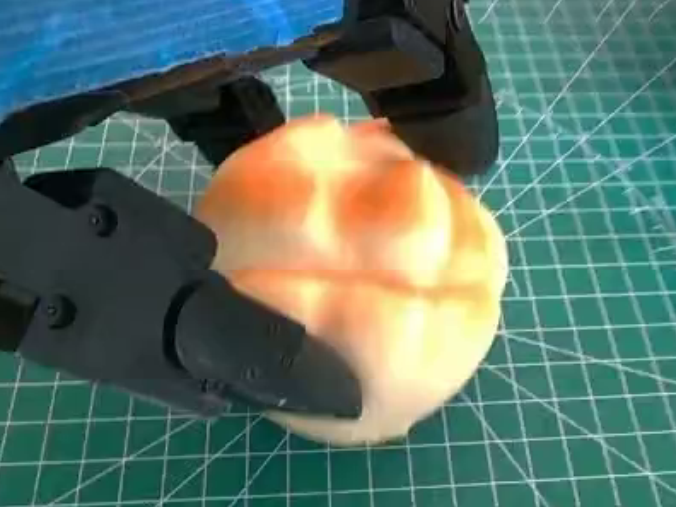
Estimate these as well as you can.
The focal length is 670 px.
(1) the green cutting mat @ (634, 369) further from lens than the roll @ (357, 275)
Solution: yes
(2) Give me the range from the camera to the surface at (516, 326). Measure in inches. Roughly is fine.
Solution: Roughly 7in from the viewpoint.
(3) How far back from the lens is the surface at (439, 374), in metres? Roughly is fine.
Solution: About 0.13m.
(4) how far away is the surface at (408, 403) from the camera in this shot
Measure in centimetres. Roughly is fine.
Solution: Depth: 13cm.
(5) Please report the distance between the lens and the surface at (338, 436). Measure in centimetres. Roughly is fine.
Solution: I'd say 14cm.
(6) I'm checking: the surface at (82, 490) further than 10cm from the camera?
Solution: yes
